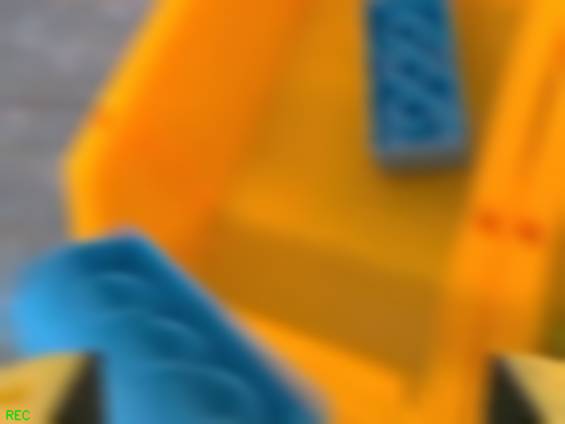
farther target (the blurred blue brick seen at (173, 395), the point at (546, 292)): The point at (546, 292).
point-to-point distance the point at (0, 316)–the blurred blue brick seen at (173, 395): 17 cm.
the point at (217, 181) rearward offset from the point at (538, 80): 9 cm.
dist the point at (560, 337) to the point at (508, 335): 6 cm.
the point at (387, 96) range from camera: 26 cm.
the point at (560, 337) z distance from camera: 23 cm.
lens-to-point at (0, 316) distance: 30 cm.
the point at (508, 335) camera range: 18 cm.
